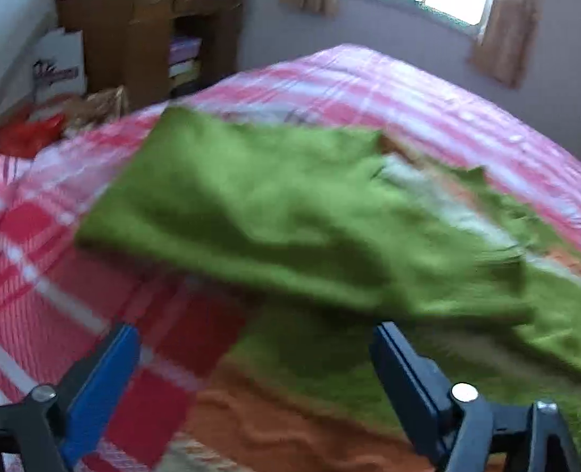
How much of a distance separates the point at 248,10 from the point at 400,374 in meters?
2.43

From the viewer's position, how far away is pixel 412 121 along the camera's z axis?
428 millimetres

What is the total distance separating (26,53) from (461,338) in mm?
1889

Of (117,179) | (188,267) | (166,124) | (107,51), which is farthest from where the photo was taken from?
(107,51)

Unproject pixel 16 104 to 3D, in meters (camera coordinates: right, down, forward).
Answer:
(-1.352, -0.682, 1.104)

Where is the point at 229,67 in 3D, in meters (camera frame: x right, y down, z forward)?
(-0.401, -1.188, 2.044)

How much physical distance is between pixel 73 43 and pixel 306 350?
1718 millimetres

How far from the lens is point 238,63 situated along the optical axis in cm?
214.0

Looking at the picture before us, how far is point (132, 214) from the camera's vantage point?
0.496 feet

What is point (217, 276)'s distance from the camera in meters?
0.14

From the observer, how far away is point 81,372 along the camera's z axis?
0.224 feet

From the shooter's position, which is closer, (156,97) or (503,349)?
(503,349)

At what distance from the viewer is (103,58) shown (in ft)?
3.84

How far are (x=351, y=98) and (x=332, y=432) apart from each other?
0.43m

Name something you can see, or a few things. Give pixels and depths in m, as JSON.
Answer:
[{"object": "green knitted sweater", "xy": [315, 226], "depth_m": 0.158}, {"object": "red bag", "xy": [23, 134], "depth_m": 0.989}, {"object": "wooden desk", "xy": [135, 30], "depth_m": 1.103}]

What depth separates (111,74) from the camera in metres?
1.21

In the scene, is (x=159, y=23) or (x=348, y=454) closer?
(x=348, y=454)

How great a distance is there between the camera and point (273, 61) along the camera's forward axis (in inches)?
81.58
